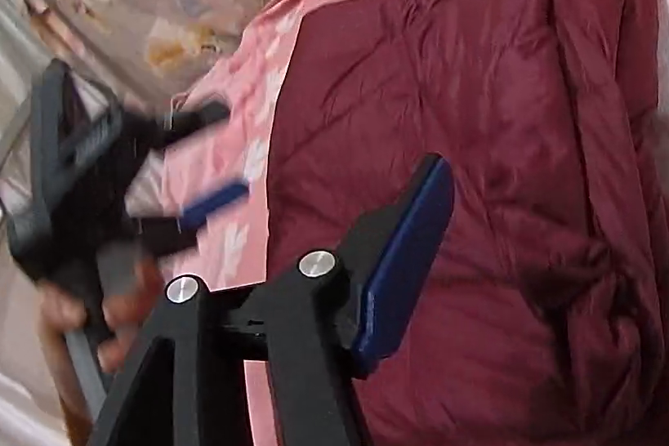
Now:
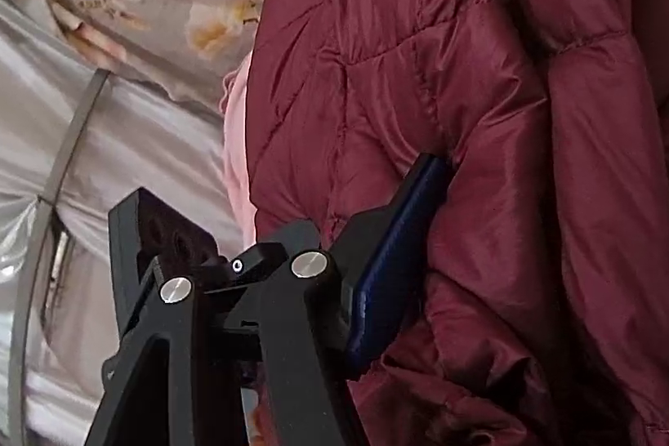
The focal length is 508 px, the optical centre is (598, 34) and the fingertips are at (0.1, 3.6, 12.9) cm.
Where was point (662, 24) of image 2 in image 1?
[629, 85]
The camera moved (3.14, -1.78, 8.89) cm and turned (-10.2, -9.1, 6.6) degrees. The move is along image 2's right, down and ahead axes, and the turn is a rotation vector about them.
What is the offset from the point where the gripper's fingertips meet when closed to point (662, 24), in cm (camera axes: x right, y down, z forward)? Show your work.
Same point in image 1: (629, 85)
Lens distortion: small
Without the rotation = (629, 85) rotated by (10.2, 9.1, -6.6) degrees = (712, -14)
Shift in x = 712 - 662 = 50 px
Pixels from centre = 712 - 598 = 114 px
Depth = (focal length · move right - pixels from centre · move ahead) / shift = (508 · 3.14 - 114 · 8.89) / 50 = (1595.12 - 1013.46) / 50 = 581.66 / 50 = 11.6 cm
Right of the camera = (x - centre x) · depth / focal length = (662 - 598) · 11.6 / 508 = 1.5 cm
Down from the camera = (y - centre y) · depth / focal length = (24 - 34) · 11.6 / 508 = -0.2 cm
From the fingertips = (right, down, depth) - fingertips = (1.5, -0.2, 11.6) - (0.1, 3.6, 12.9) = (1.4, -3.8, -1.3) cm
Is that point where the fingertips would close? no
